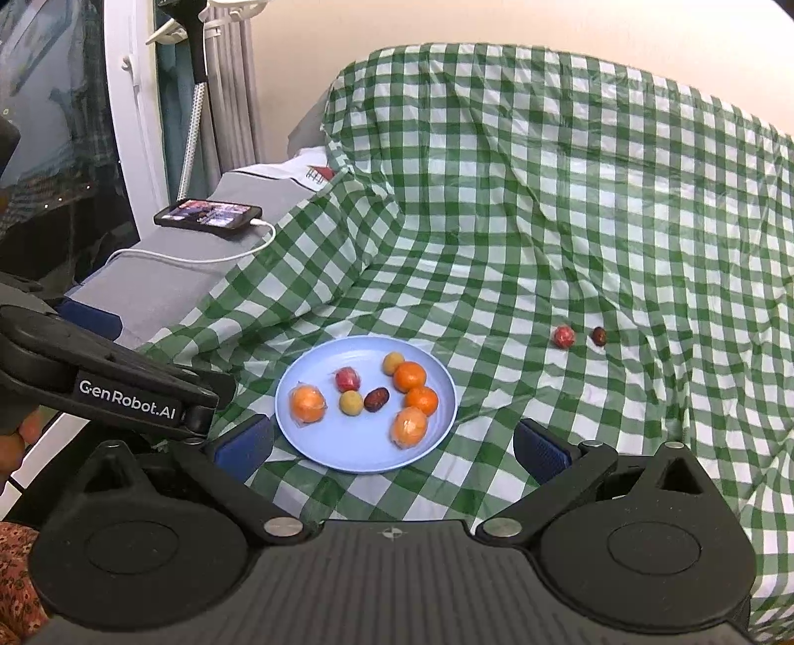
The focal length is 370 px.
Q1. For this image, determine the depth of the wrinkled green checked cloth @ x=508, y=193. Report lengths in centimeters. Reply in plain English.
A1. Around 63.9 cm.

Q2. I'd like to know the width of the blue plate @ x=351, y=444. Report lengths in centimeters. Reply in plain English.
A2. That'd be about 19.8 cm.

Q3. what depth is the blue plate @ x=351, y=444 at
Report lengths in centimeters. Reply in plain English.
A3. The depth is 37.1 cm.

Q4. How far apart, point to point, are the red fruit @ x=348, y=379 and the wrinkled green checked cloth @ x=508, y=193, in centimeters? Reply in plain English.
A4. Roughly 46.8 cm in a straight line.

Q5. Please report the distance between the lens and the red fruit @ x=348, y=379. Report lengths in centimeters. Reply in plain English.
A5. Around 41.2 cm.

